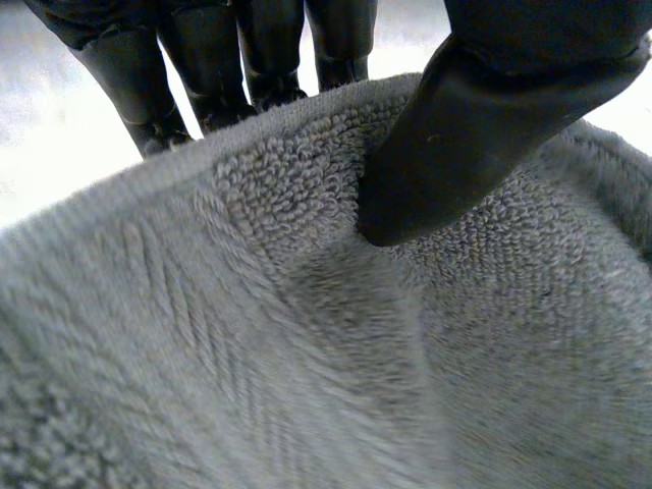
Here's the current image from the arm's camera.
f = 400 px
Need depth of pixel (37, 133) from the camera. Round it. The depth is 0.55 m.
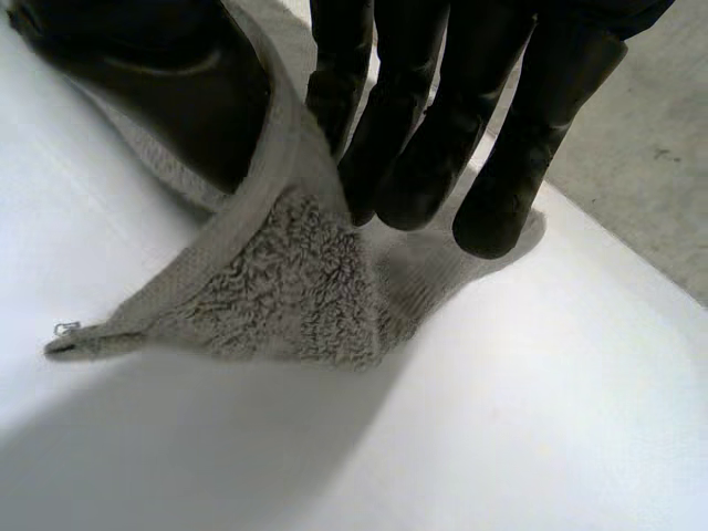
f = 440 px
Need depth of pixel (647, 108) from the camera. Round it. The depth is 0.51 m.
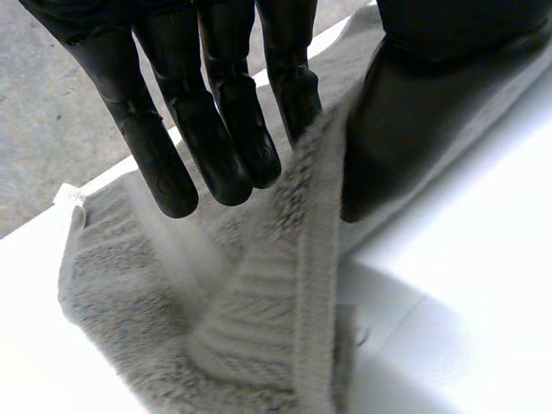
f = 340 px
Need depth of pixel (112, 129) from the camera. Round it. The depth is 0.54 m.
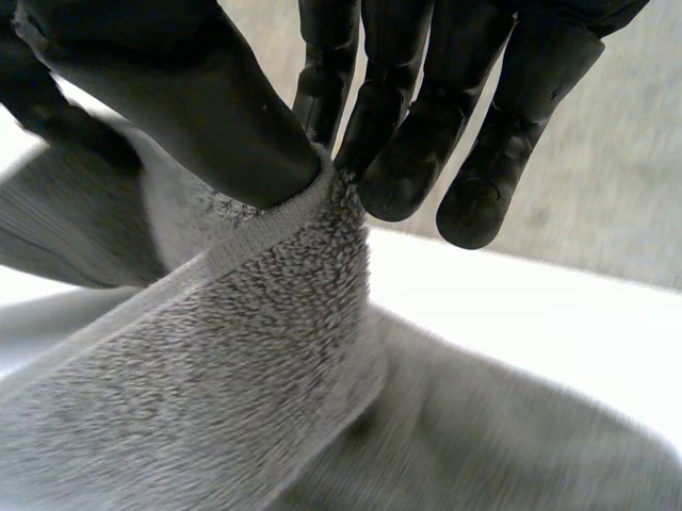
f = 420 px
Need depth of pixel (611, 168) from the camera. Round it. The depth is 0.58 m.
